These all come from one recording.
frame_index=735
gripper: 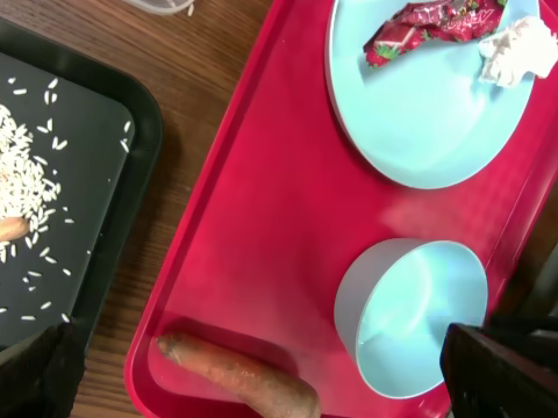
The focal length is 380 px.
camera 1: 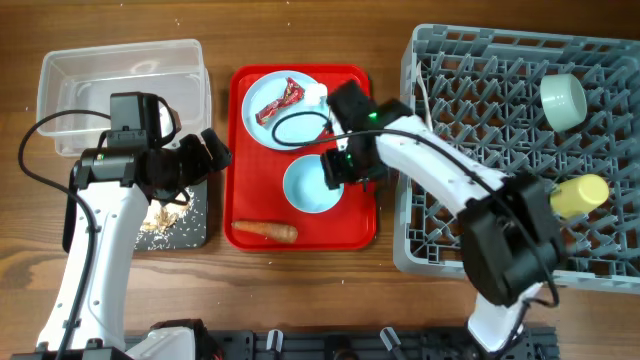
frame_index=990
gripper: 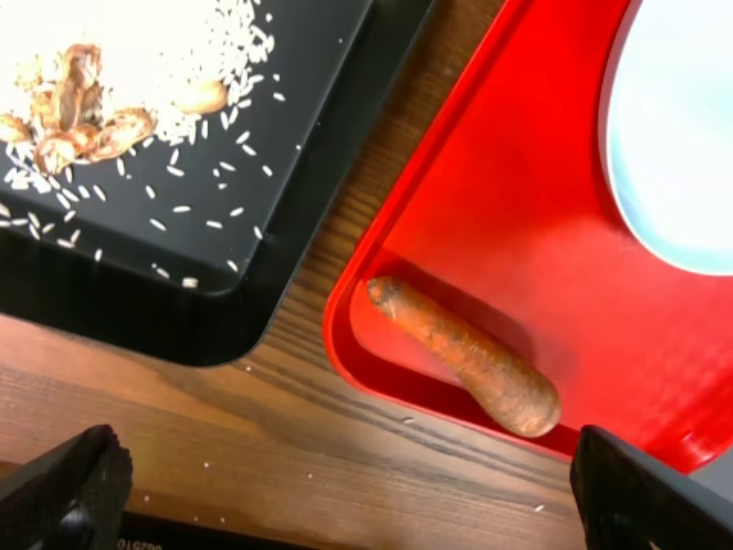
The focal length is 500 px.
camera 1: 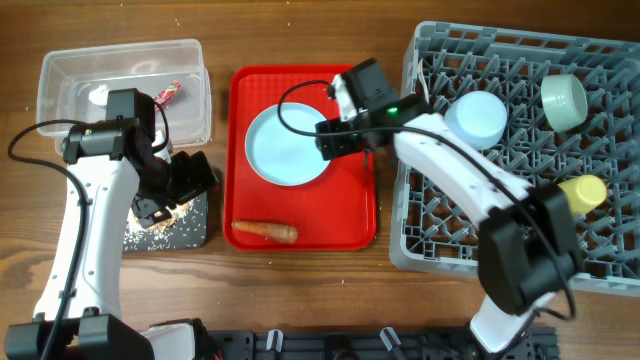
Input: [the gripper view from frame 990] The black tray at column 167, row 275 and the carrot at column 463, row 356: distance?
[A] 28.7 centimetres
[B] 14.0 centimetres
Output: [B]
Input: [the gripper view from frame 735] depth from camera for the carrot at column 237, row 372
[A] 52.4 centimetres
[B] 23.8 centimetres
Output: [B]
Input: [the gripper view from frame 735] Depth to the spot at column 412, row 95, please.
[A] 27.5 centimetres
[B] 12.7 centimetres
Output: [A]
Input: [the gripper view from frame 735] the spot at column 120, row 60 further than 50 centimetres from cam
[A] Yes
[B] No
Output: [B]
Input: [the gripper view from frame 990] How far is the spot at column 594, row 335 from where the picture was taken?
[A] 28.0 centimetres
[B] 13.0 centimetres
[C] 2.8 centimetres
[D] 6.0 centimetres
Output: [A]
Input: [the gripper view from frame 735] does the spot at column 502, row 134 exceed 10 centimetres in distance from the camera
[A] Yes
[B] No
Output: [A]
